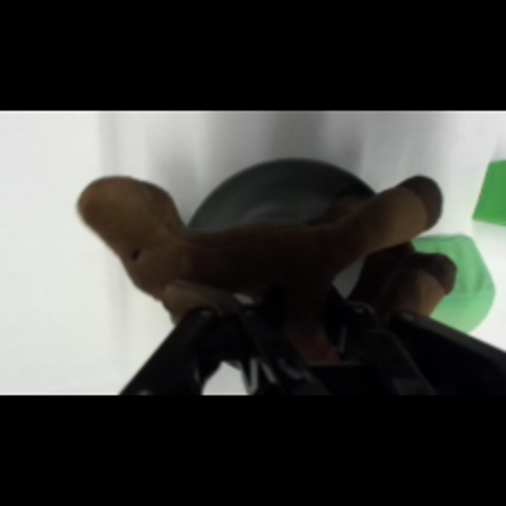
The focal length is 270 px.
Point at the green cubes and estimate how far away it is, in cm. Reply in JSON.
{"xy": [473, 278], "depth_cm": 23.7}
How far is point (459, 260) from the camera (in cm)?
24.5
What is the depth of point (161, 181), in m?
0.25
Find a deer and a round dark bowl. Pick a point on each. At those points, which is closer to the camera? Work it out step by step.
Deer: at (254, 251), depth ≈ 13.2 cm
Round dark bowl: at (281, 190), depth ≈ 22.8 cm
Comparison: 13.2 < 22.8
Closer: deer
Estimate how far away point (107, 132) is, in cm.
24.7
